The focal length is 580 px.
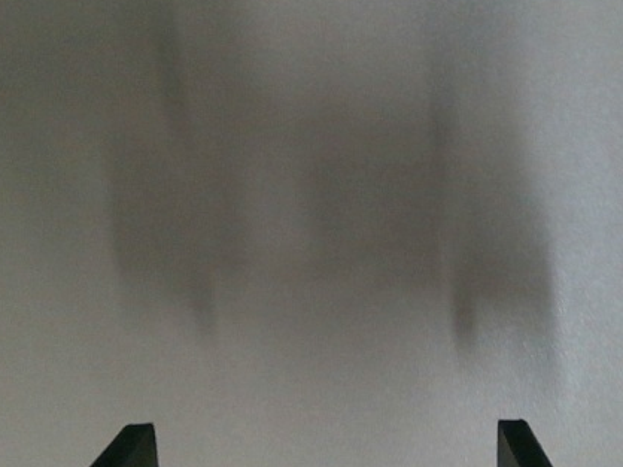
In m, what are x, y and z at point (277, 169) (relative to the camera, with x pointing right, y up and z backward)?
(-0.011, 0.022, -0.199)

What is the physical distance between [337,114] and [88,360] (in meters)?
0.132

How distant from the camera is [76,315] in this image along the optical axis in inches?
8.89

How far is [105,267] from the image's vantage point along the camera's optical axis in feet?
0.722

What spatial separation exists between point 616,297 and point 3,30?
9.16 inches

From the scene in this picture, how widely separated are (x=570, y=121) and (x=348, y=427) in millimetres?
129

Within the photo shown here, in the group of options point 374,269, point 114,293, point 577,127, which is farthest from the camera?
point 114,293

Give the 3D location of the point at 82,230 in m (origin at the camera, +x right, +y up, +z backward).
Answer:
(-0.083, 0.001, -0.220)

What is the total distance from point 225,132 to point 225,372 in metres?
0.086

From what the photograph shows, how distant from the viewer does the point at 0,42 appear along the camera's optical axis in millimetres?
217

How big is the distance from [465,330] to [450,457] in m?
0.046

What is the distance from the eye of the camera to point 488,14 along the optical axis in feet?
0.577

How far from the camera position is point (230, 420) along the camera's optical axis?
217 millimetres

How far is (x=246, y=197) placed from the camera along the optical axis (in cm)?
20.3

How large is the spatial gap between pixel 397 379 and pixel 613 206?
9.2 centimetres

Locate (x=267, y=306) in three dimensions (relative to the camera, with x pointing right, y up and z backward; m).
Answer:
(-0.015, -0.026, -0.207)

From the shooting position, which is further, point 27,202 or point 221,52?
point 27,202

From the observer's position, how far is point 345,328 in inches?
7.94

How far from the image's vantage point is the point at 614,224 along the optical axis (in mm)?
176

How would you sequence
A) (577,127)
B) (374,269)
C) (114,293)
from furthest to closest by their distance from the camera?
1. (114,293)
2. (374,269)
3. (577,127)

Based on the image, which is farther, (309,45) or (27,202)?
(27,202)

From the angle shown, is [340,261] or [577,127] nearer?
[577,127]

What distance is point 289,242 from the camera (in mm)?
202
